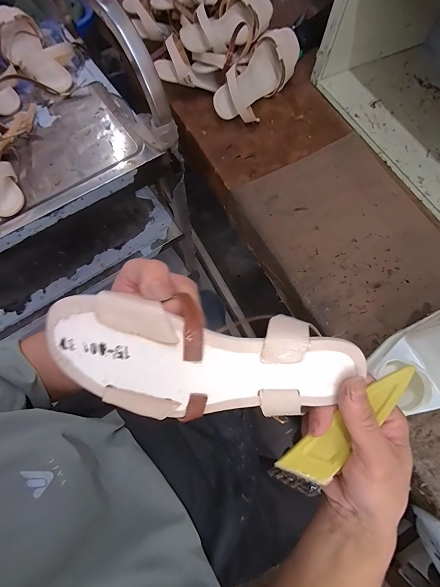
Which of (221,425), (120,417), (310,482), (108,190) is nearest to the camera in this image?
(310,482)

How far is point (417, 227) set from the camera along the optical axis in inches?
19.74

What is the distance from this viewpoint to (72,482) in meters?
0.243

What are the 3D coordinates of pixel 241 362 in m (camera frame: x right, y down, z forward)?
(0.015, 0.048, 0.198)

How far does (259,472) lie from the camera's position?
53.5 cm

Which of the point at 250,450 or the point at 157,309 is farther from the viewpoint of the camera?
the point at 250,450

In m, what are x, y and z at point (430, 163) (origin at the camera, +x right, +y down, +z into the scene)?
(0.404, -0.248, 0.540)

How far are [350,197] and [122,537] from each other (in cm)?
57.2

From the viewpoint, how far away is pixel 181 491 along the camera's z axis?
0.353 metres

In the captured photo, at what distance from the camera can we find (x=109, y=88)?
55.4 cm

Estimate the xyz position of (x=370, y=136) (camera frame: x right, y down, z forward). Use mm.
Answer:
(299, -312, 562)

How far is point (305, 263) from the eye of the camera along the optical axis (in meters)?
0.476

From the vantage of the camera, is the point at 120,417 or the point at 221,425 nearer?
the point at 120,417

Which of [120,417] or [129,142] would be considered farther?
[129,142]

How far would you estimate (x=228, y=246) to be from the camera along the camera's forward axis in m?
1.274

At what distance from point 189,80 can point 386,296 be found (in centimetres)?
53.1

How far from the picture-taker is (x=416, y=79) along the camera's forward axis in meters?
0.615

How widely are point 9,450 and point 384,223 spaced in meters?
0.595

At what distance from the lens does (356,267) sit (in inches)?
18.73

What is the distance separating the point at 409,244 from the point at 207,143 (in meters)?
0.413

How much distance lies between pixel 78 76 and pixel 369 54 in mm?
614

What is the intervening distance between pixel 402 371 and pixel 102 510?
0.277 m

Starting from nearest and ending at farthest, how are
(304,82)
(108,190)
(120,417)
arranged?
(120,417)
(108,190)
(304,82)
